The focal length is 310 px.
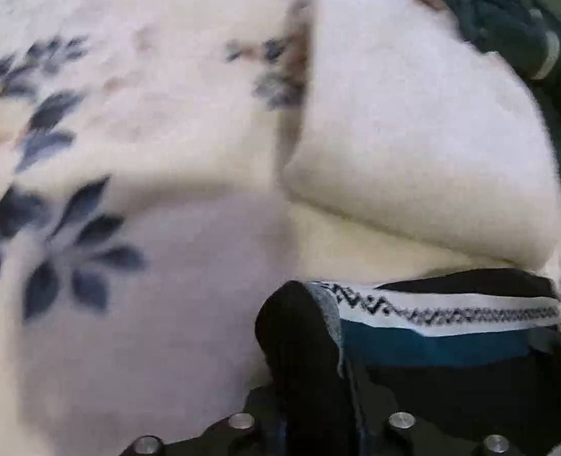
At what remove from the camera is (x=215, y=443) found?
2.46 inches

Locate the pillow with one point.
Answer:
(416, 136)

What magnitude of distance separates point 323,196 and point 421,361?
0.085 meters

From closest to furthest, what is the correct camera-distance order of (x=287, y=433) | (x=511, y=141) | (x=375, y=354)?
(x=287, y=433)
(x=375, y=354)
(x=511, y=141)

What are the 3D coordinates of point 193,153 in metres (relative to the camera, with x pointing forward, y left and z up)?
(0.124, 0.036, 0.031)

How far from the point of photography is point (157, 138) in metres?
0.119

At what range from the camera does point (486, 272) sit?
0.152m

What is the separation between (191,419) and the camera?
0.087 m

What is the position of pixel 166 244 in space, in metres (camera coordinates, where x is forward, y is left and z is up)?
(0.106, 0.041, -0.005)

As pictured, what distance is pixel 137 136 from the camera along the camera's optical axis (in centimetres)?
11.6

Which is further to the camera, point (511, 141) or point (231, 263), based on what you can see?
point (511, 141)

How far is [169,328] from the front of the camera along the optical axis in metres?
0.096

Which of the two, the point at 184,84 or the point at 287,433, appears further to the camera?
the point at 184,84

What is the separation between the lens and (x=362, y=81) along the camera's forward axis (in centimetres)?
13.4

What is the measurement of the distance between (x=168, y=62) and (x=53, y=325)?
0.127 meters

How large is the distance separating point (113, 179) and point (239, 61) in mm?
96

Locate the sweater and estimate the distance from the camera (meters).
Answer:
(443, 340), 0.126 meters

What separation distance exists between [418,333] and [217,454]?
0.330 ft

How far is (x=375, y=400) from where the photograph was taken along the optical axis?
0.078 m
